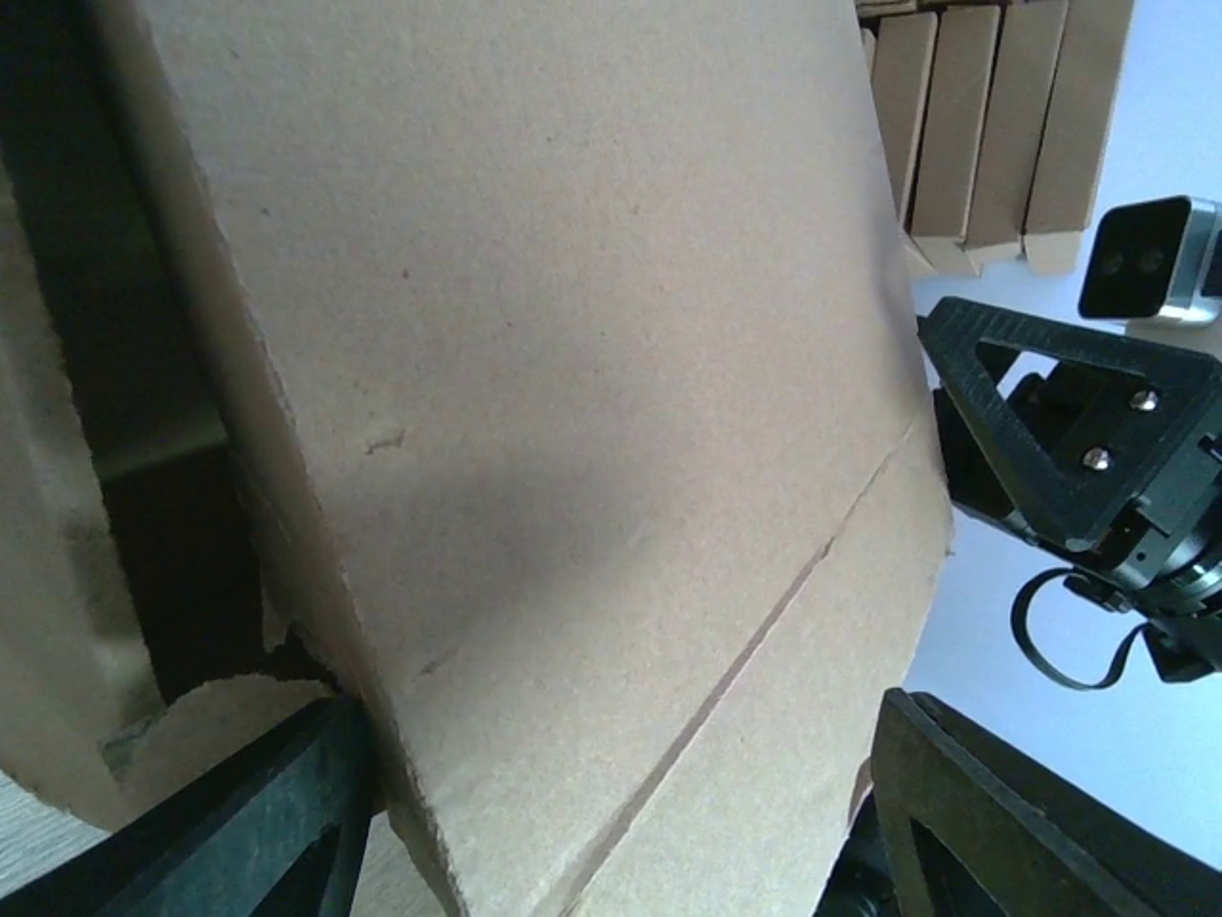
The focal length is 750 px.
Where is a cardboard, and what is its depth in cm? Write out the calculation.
Location: (961, 77)
Endpoints: (924, 137), (979, 142)
Size in pixels = √((979 − 924)² + (142 − 137)²) = 55 px
Actual size ≈ 3.1 cm
Distance from the camera = focal length × actual size ÷ size in pixels = 750 × 3.1 ÷ 55 = 42.3 cm
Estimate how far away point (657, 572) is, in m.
0.132
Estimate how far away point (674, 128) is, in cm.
14.6
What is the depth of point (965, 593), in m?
0.694
